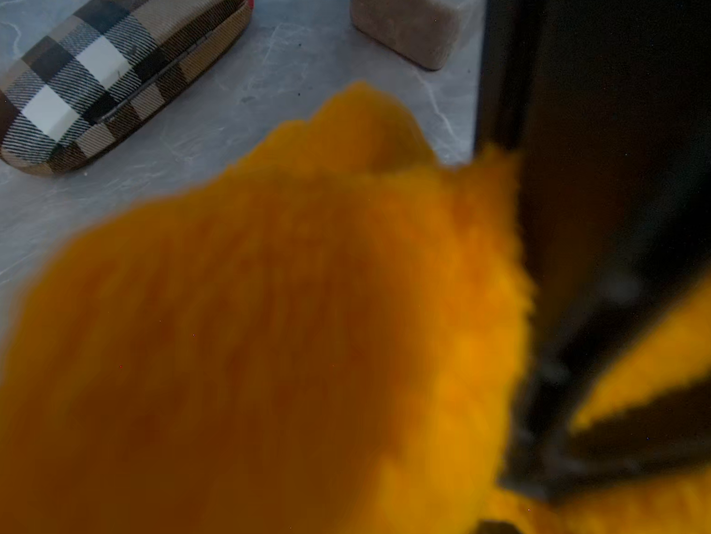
Relative to the camera, the surface at (194,129) sits at a depth of 16.1cm.
The surface at (204,105) appears at a camera distance of 16.6cm.
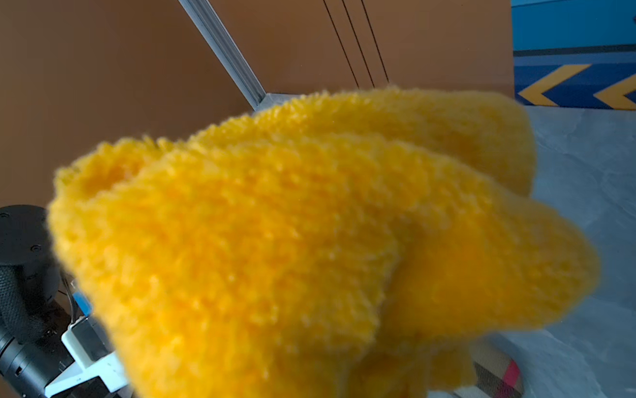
Relative to the camera, the surface at (364,25) sits at a depth of 58.1cm.
The surface at (102,87) appears at a camera distance of 61.4cm.
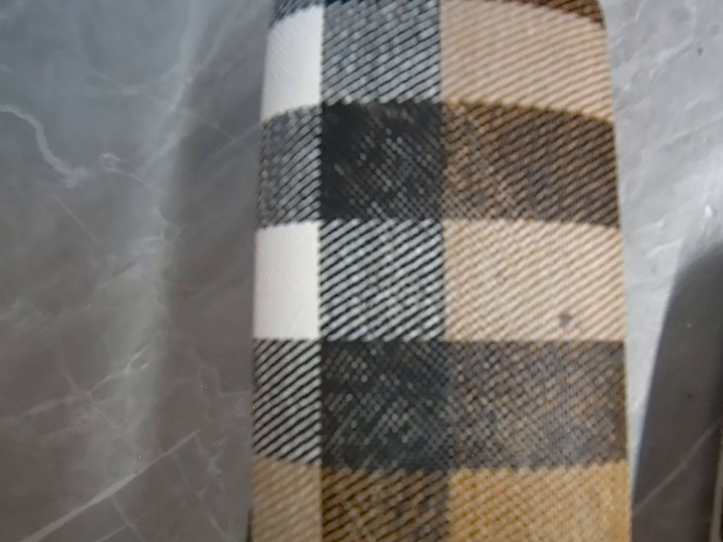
Relative to the camera, the surface at (191,54) sits at a depth of 16.3cm.
The surface at (134,122) appears at a camera distance of 16.6cm.
